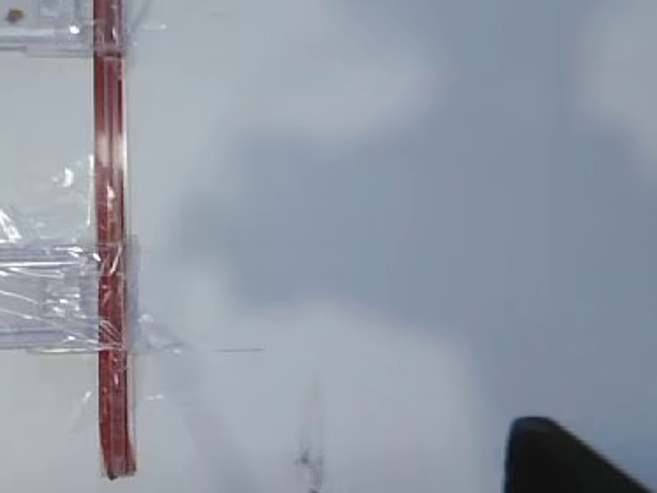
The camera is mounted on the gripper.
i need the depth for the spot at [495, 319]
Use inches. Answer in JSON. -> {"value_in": 13.1}
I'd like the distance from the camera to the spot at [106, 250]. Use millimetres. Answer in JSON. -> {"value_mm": 305}
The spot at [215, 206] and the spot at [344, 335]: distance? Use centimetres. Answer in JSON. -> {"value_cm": 6.7}
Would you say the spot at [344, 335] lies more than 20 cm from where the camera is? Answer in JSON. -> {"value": true}
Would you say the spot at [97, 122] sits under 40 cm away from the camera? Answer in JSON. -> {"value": true}
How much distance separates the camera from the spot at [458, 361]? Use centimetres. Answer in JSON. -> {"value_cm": 32.8}
